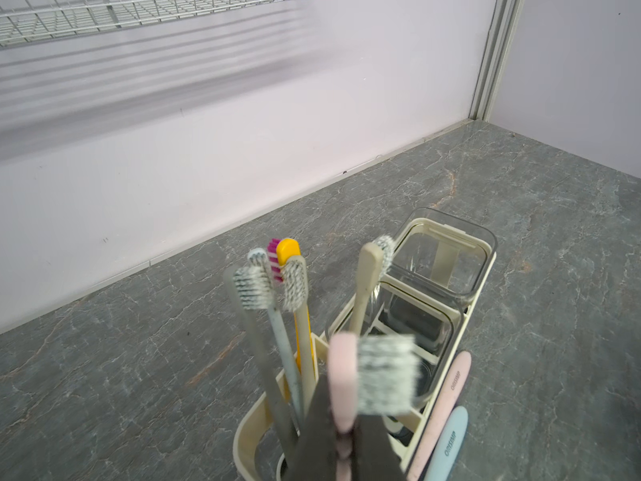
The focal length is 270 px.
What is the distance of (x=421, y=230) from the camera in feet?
0.86

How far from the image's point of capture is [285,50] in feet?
1.26

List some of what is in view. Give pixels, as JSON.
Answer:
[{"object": "pink toothbrush", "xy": [343, 374]}]

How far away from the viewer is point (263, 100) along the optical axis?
1.322 feet

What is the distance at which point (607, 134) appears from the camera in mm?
452

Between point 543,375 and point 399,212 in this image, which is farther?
point 399,212

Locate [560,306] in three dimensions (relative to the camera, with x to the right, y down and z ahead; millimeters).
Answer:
(266, 68, 285)

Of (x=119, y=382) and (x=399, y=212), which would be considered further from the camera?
(x=399, y=212)

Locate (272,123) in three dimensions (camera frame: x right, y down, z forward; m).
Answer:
(-0.073, -0.171, 0.425)

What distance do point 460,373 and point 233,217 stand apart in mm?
383

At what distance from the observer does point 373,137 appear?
0.54 metres

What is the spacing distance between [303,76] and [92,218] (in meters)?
0.34

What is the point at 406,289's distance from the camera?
0.694ft

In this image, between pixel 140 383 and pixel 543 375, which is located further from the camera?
pixel 140 383

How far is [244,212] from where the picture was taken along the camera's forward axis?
468mm

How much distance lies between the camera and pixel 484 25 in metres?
0.53

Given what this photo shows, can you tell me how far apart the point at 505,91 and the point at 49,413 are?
869 millimetres

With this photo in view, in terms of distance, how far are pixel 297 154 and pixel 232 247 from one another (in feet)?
0.61
